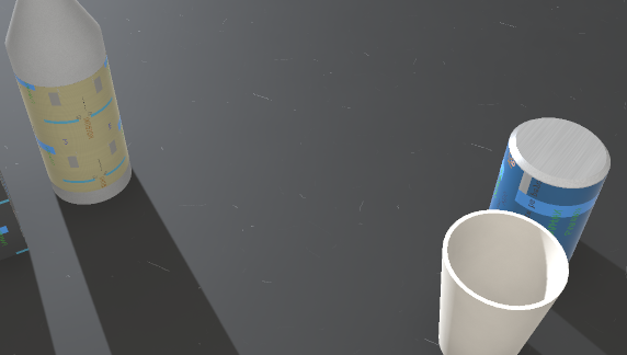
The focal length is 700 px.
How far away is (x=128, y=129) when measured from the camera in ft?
2.210

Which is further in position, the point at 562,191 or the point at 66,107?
the point at 66,107

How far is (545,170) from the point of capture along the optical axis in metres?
0.490

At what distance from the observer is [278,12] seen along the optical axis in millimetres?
822

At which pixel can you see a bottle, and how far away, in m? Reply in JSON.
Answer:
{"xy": [65, 83], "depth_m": 0.517}

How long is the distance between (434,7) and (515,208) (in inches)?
15.49

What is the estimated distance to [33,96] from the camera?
0.527m

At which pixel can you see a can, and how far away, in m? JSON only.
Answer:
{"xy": [553, 176], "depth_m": 0.486}

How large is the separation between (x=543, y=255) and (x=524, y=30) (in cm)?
42.0

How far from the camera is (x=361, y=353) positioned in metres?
0.512

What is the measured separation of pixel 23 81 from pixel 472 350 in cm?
37.1

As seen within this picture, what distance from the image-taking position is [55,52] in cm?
50.0

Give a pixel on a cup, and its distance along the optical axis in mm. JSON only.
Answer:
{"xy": [498, 274], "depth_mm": 506}

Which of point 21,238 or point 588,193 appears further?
point 21,238

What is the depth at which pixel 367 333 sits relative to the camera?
1.717ft

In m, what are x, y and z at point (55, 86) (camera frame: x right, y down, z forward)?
(-0.187, -0.066, 0.516)

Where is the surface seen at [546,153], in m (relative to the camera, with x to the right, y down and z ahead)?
(0.169, -0.017, 0.502)

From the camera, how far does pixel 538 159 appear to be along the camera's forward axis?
498mm

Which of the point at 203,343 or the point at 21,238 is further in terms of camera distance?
the point at 21,238

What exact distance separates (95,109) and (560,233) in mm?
365
